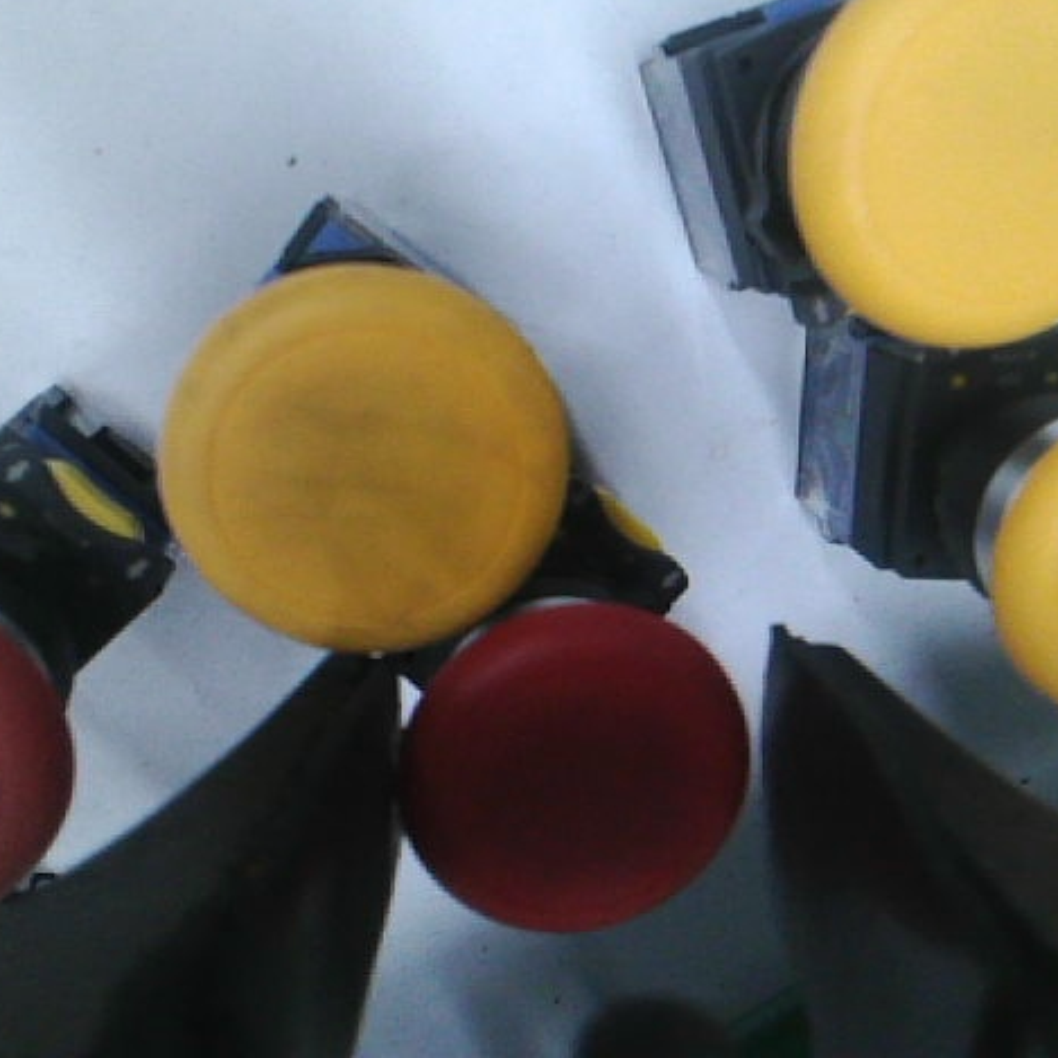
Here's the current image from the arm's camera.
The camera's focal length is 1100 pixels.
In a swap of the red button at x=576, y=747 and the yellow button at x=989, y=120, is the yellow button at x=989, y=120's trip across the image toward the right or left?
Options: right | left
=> left
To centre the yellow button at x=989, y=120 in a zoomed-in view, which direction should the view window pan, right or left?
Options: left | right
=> right
